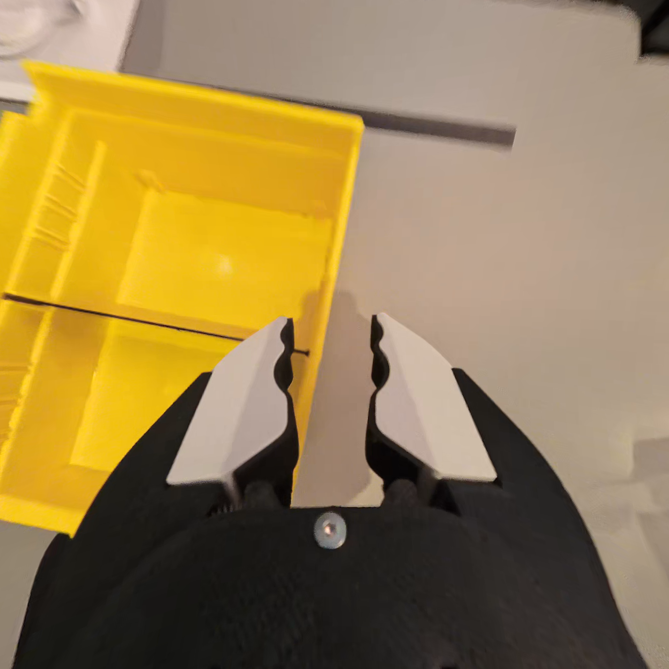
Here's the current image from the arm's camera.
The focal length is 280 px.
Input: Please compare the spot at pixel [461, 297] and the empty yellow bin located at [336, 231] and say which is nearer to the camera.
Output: the empty yellow bin located at [336, 231]
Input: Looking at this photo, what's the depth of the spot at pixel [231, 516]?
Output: 5.2 cm
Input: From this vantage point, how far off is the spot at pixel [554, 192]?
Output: 27.3 cm
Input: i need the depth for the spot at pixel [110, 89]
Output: 17.2 cm
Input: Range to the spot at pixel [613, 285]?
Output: 26.2 cm
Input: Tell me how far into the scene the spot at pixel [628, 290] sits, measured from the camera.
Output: 26.2 cm
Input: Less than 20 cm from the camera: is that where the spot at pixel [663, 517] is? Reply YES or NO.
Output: NO
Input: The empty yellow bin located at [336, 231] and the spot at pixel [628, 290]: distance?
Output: 29.1 cm
